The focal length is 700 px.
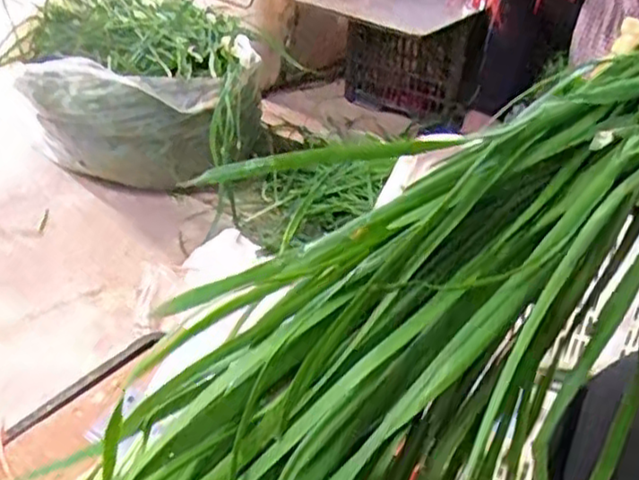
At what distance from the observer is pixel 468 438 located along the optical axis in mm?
355

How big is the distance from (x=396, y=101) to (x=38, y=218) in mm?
1037

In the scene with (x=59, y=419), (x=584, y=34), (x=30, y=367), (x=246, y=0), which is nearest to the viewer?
(x=59, y=419)

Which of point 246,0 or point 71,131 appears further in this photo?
point 246,0

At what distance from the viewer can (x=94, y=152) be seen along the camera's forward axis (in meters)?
1.500

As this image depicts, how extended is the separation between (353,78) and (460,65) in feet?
1.156

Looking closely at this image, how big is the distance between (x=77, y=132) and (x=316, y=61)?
882 millimetres

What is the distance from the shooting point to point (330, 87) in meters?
2.117

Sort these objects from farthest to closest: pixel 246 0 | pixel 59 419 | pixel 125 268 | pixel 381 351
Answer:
pixel 246 0 → pixel 125 268 → pixel 59 419 → pixel 381 351

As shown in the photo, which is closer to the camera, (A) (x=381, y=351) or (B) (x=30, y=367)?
(A) (x=381, y=351)

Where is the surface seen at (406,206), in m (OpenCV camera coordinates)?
(0.041, -0.016, 0.330)

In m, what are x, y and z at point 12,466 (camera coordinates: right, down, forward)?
(-0.277, 0.205, 0.645)

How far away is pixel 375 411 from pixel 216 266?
89.0 cm

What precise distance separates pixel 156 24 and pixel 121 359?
3.091ft

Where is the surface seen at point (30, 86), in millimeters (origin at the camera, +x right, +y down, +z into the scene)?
(-574, -304, 1401)

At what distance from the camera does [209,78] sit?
1412mm

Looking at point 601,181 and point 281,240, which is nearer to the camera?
point 601,181

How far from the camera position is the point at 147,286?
2.679ft

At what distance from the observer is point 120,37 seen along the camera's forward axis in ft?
4.856

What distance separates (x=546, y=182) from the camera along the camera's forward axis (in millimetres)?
350

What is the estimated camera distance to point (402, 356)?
313mm

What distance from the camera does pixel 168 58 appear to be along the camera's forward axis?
1.428 meters

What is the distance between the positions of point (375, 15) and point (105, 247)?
3.431 ft
